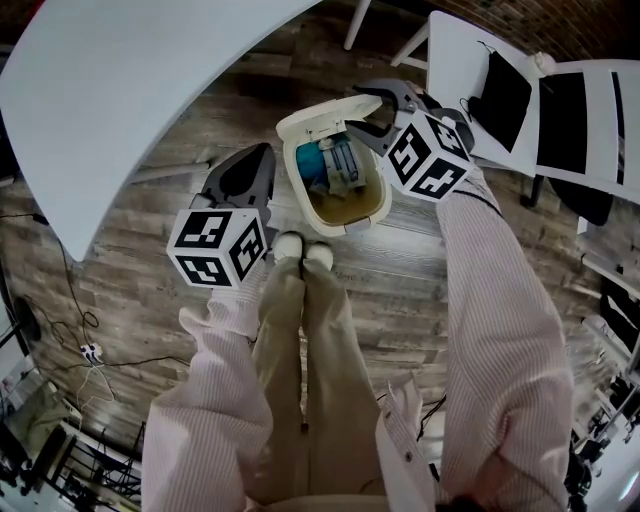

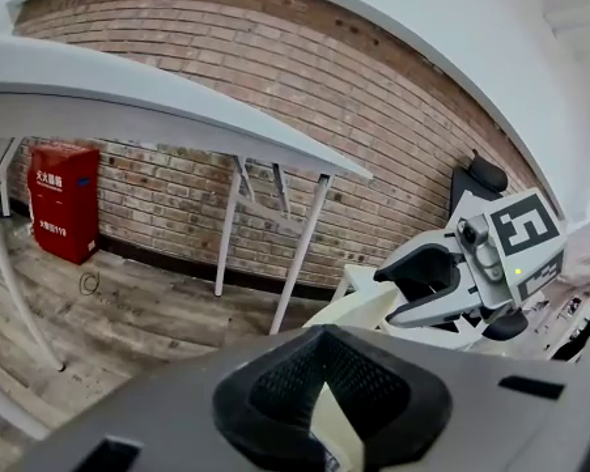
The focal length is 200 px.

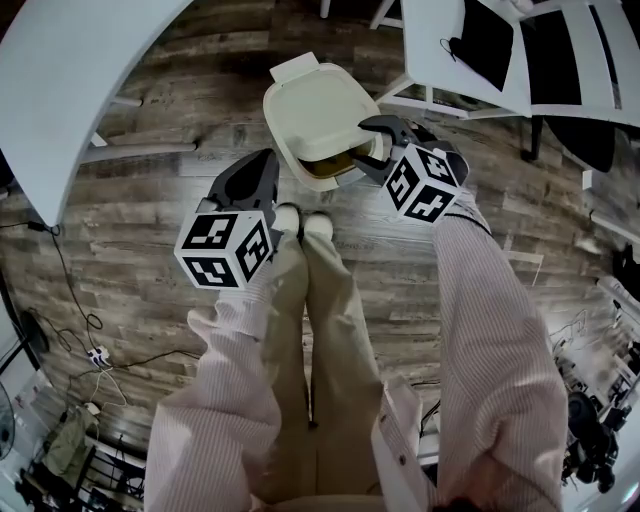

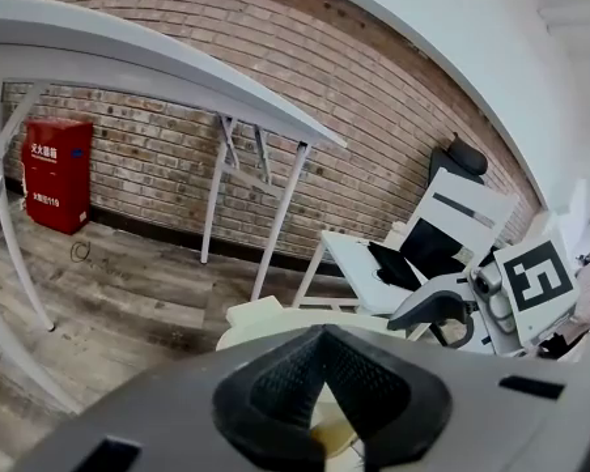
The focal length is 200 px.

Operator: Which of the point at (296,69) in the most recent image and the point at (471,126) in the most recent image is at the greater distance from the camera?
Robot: the point at (471,126) in the most recent image
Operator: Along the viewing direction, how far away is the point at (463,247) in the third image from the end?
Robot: about 0.164 metres
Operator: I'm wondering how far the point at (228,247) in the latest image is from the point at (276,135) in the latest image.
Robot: about 0.635 metres
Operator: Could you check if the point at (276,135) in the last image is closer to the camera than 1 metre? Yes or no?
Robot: yes
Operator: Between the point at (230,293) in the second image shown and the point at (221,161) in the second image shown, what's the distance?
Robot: about 0.633 metres
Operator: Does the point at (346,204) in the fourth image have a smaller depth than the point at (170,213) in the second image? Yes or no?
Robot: no
